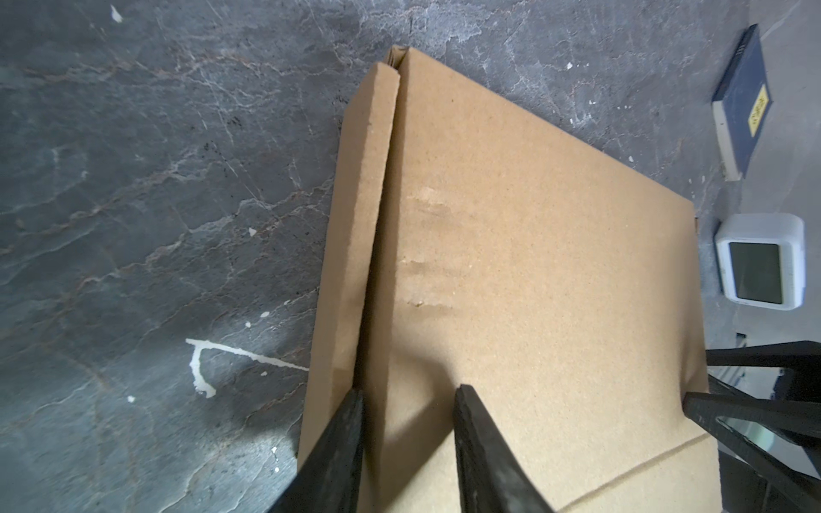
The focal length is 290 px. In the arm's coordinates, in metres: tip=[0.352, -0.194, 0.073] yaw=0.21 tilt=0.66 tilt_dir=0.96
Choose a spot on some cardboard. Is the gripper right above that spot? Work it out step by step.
Cardboard: pixel (534, 296)
Going straight down, the gripper lands at: (407, 409)
Gap right in the image ≈ 0.057 m
Gap up in the image ≈ 0.030 m
Image right, in the arm's axes = (cos(yaw), sin(yaw)) = (cos(0.21), sin(0.21)) = (0.978, 0.208)
Image up, in the arm's axes = (-sin(yaw), cos(yaw)) = (-0.208, 0.978)
Move = gap right * image right + gap up * image up = 0.057 * (0.978, 0.208) + 0.030 * (-0.208, 0.978) = (0.050, 0.041) m
Target = tip + move = (0.352, -0.194) + (0.050, 0.041) = (0.402, -0.153) m
Length of the move = sqrt(0.050^2 + 0.041^2) = 0.065 m
Lined up (within 0.02 m)? 0.065 >= 0.02, so no
